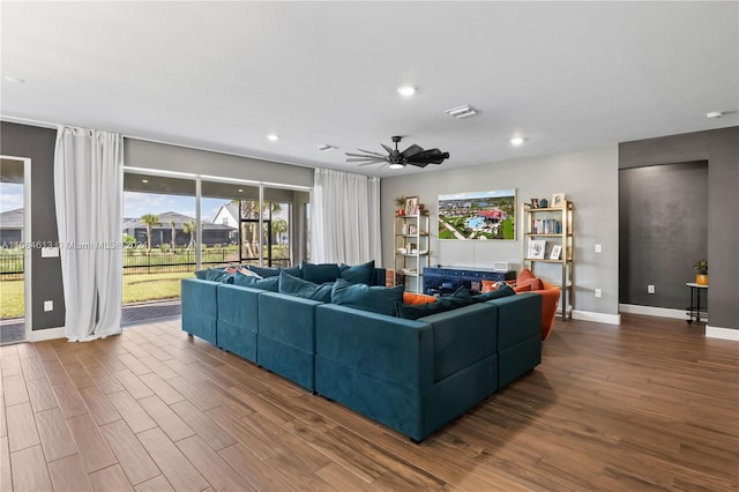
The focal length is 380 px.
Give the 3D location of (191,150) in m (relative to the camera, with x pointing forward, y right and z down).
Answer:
(5.88, -2.76, -1.47)

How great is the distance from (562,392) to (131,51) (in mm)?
4286

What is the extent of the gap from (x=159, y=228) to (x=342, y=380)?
436 centimetres

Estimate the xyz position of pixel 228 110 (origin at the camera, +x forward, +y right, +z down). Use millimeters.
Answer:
(4078, -1518, -1456)

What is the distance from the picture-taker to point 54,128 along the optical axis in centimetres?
471

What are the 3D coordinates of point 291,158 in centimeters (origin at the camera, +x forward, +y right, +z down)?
(670, -137, -154)

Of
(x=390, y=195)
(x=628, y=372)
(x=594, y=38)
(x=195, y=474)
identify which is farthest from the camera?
(x=390, y=195)

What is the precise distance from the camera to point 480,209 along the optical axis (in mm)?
7105

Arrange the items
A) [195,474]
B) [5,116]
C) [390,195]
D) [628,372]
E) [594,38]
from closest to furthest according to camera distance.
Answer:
[195,474], [594,38], [628,372], [5,116], [390,195]

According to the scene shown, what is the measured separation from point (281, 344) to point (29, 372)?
2.44 m

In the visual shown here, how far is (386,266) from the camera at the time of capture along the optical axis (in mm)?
8836

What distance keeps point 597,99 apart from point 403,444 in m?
3.64

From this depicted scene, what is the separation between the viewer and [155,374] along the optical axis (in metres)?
3.52

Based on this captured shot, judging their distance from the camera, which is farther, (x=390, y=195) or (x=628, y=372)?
(x=390, y=195)

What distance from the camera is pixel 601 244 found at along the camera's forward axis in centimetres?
579

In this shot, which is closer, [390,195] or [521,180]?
[521,180]

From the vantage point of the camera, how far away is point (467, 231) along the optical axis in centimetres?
732

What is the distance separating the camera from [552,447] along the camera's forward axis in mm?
2340

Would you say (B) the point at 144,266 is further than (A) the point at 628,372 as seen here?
Yes

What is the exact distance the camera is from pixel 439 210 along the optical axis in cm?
772

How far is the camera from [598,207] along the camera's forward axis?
5801 mm

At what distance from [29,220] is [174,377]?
298cm

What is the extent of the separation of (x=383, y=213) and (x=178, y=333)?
16.8 feet
